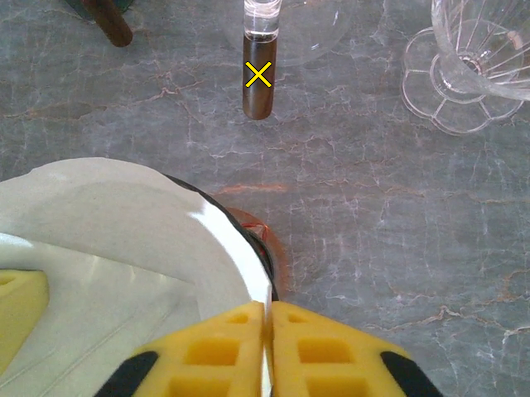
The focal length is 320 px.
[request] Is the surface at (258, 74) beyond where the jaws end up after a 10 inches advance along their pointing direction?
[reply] no
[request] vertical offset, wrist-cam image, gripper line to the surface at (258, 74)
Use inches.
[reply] up: 2.0 inches
